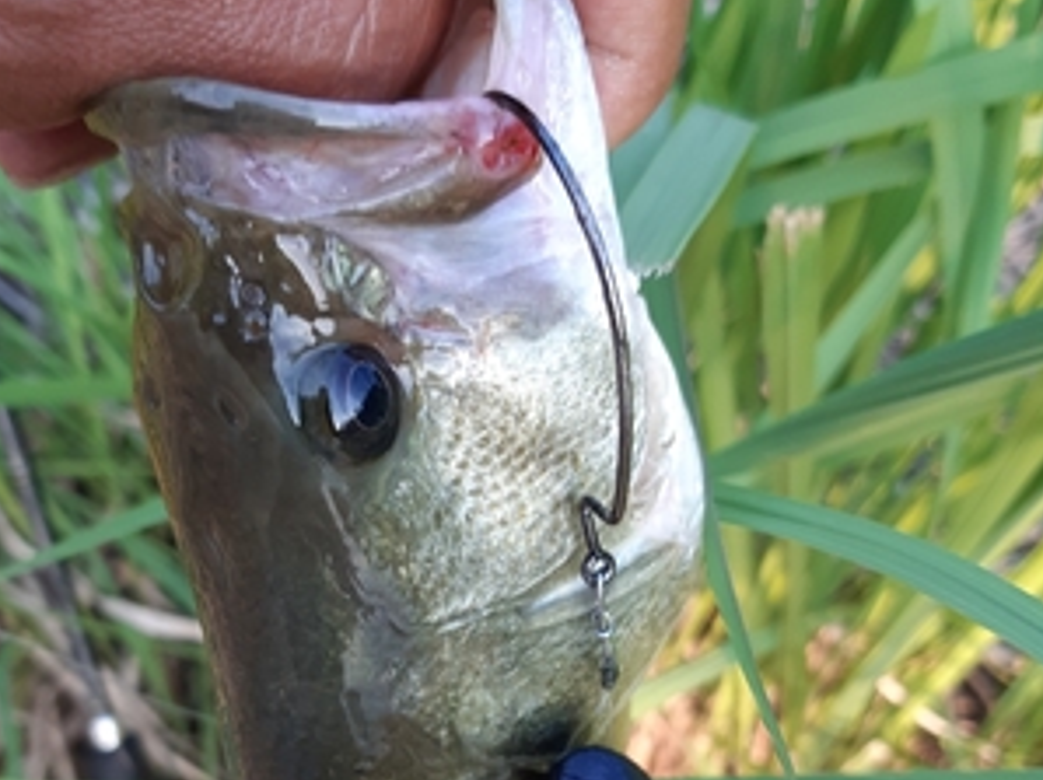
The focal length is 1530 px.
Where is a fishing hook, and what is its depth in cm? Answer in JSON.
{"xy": [621, 369], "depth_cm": 18.2}
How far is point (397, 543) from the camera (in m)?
0.186
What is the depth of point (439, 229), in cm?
17.4
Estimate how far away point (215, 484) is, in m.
0.186
